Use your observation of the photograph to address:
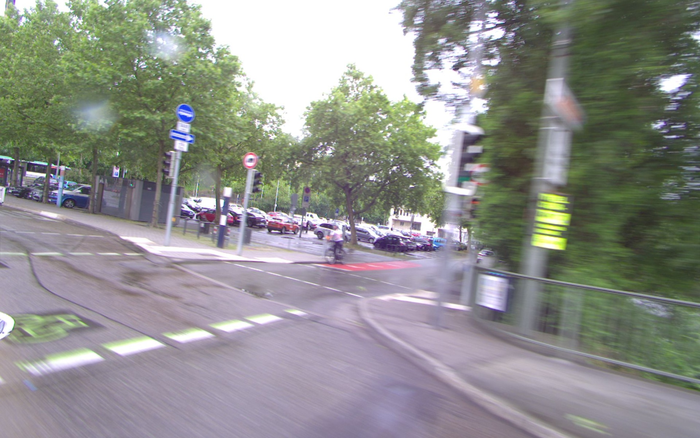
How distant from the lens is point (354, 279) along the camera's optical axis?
1295 cm

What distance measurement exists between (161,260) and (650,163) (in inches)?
459

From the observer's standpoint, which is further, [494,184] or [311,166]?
[311,166]

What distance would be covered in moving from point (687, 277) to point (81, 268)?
11.7 metres

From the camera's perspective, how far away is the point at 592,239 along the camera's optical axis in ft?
26.2

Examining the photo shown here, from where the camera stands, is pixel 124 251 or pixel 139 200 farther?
pixel 139 200

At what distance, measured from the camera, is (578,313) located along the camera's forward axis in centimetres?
561

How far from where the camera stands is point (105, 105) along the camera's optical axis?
1793 centimetres

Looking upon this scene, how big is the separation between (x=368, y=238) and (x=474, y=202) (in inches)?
1412

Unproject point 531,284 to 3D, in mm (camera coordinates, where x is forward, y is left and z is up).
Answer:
(5705, -2852, -846)

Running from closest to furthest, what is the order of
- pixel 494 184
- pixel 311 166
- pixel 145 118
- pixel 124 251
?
pixel 494 184
pixel 124 251
pixel 145 118
pixel 311 166

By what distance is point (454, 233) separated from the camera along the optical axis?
5.84 m

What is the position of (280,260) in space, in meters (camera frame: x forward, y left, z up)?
(15.13, 2.97, -1.28)

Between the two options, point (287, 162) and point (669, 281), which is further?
point (287, 162)

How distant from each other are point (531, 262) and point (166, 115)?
17.2 meters

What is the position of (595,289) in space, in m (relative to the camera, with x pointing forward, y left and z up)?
(5.78, -3.91, -0.94)

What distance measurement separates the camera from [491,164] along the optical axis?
27.7 feet

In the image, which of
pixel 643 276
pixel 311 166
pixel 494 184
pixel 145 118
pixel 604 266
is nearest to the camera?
pixel 604 266

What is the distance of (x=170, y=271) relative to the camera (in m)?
8.46

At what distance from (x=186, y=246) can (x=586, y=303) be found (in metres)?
13.3

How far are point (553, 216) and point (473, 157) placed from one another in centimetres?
163

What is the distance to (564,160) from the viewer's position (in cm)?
586

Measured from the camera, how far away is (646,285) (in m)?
6.67
